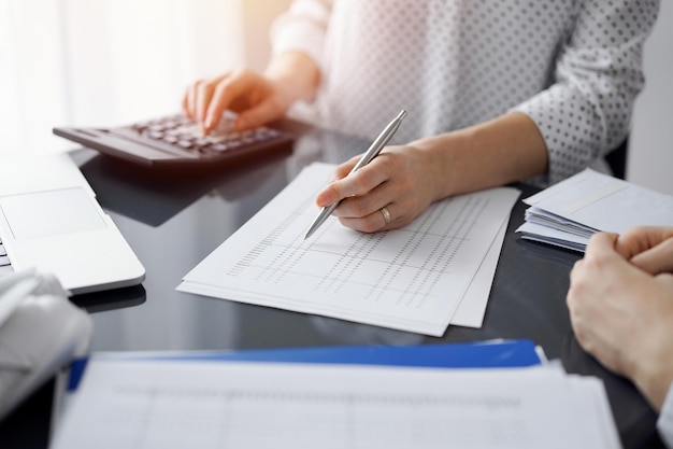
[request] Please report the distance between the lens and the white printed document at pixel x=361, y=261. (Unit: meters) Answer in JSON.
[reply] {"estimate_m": 0.800}
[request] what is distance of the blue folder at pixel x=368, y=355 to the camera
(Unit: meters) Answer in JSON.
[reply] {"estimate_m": 0.683}
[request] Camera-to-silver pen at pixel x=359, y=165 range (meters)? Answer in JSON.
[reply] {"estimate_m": 0.865}
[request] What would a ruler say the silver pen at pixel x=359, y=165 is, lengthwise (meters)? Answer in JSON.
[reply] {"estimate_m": 0.128}
